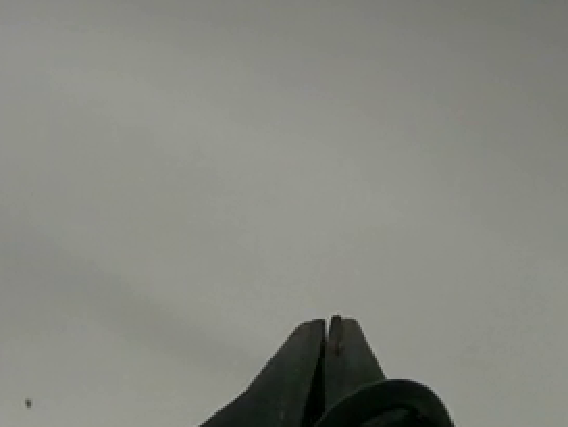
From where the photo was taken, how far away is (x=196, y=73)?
1.596ft

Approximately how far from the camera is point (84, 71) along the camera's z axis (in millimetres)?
525

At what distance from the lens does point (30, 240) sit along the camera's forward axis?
499mm

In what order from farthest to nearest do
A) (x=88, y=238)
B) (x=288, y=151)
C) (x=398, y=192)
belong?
(x=88, y=238) → (x=288, y=151) → (x=398, y=192)

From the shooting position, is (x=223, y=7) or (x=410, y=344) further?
(x=223, y=7)

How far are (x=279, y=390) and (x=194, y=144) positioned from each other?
0.372 meters

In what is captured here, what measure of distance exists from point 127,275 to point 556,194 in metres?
0.233

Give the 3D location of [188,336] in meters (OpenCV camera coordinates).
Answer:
(-0.049, 0.064, 0.433)

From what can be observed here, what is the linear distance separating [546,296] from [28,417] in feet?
0.935

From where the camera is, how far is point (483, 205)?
1.269 feet

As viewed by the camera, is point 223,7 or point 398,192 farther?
point 223,7

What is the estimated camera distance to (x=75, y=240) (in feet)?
1.591

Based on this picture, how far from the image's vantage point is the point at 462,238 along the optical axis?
15.18 inches

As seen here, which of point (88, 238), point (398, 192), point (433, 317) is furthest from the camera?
point (88, 238)

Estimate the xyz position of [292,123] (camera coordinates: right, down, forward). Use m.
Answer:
(0.006, -0.048, 0.448)

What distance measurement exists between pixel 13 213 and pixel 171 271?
124mm

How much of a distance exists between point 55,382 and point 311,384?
38.0 cm

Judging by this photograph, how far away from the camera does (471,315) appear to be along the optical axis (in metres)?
0.372

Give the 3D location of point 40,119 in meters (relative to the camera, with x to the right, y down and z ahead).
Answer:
(-0.150, -0.058, 0.528)

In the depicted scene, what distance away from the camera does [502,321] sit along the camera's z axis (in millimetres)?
365

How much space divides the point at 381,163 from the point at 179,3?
0.178 meters

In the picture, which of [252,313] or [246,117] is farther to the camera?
[246,117]

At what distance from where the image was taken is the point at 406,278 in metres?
0.391
